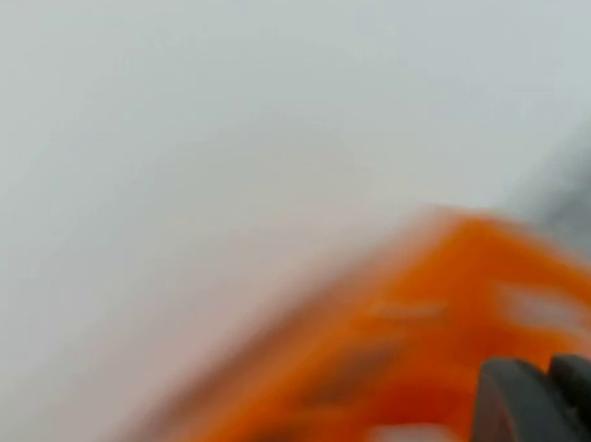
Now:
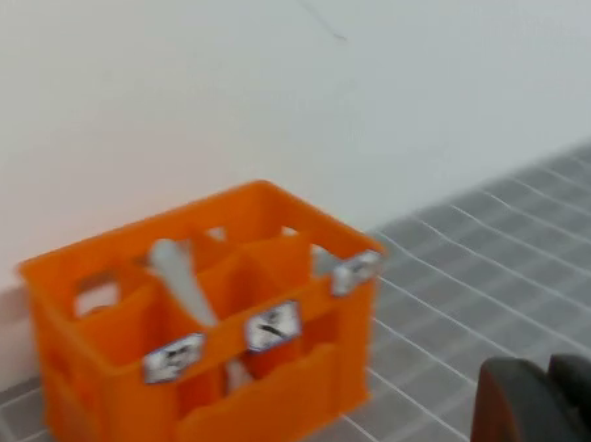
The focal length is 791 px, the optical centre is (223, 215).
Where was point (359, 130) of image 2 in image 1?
[579, 87]
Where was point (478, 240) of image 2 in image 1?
out of view
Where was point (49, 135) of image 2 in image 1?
[169, 226]
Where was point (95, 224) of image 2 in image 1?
[238, 316]
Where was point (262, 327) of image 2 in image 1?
out of view
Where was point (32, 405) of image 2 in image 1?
out of view
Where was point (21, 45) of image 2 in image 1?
[117, 112]
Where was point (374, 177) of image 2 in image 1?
[589, 141]
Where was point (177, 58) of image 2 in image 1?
[350, 61]
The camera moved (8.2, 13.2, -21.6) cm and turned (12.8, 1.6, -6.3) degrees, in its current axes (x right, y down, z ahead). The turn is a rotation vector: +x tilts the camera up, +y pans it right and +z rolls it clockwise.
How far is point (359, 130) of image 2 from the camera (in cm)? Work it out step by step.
In image 1: (579, 87)
Lens distortion: small
Corrected for the turn = (579, 87) rotated by (-12.8, -1.6, 6.3) degrees = (553, 303)
Disparity in x = 553 - 359 = 194 px
Pixels from centre = 553 - 223 = 330 px
Depth = (focal length · move right - pixels from centre · move ahead) / disparity = (791 · 8.2 - 330 · (-21.6)) / 194 = (6486.2 - (-7128)) / 194 = 13614.2 / 194 = 70.2 cm
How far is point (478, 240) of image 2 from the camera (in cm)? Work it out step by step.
In image 1: out of view, so can't triangulate
Estimated depth ≈ 71.5 cm
